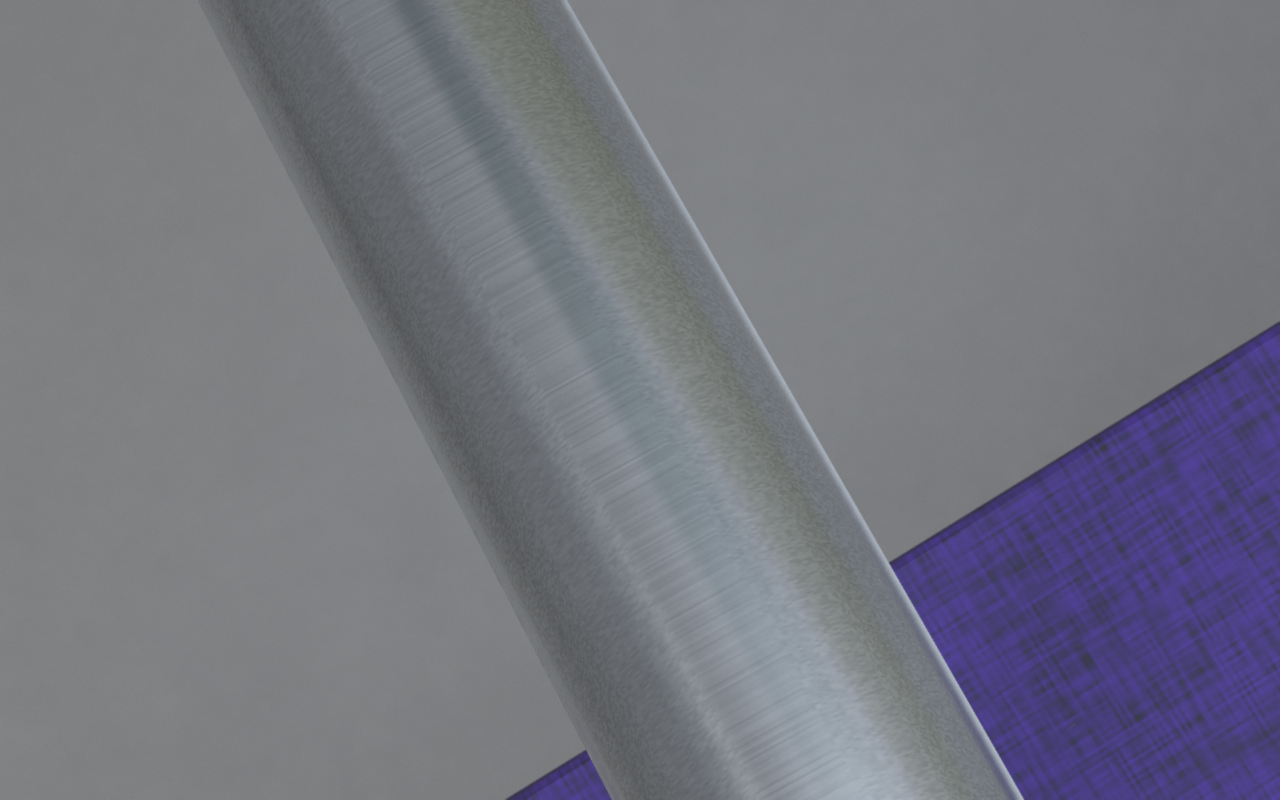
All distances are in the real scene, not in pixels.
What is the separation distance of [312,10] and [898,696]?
12.1 centimetres

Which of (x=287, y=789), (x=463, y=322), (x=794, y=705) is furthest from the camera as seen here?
(x=287, y=789)

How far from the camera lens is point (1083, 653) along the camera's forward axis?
113.3 centimetres

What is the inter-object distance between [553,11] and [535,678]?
5.071 ft

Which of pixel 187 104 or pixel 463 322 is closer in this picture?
pixel 463 322

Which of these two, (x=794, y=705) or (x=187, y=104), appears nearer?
(x=794, y=705)

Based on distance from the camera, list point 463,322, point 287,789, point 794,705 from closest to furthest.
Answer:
point 794,705 → point 463,322 → point 287,789

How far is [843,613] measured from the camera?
0.487m

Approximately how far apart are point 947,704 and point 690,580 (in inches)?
1.31

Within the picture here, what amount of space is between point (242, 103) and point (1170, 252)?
1.538 feet

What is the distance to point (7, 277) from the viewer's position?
2076mm

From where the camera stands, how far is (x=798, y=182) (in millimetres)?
2077

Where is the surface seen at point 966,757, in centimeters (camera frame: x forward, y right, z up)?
(48.3, 3.8, -4.1)

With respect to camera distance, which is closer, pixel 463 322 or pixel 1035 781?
pixel 463 322

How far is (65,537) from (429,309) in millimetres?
1581

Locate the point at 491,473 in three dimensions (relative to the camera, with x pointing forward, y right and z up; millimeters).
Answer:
(507, -18, -9)

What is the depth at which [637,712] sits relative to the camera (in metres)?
0.488

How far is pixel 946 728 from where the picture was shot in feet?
1.588

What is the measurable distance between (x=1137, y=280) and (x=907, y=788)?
5.310ft

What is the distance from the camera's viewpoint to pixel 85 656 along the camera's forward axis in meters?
2.070

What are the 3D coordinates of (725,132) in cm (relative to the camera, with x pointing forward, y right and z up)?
(207.8, 4.3, 13.3)

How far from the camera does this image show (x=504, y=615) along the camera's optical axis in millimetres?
2070

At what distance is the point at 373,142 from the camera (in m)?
0.523
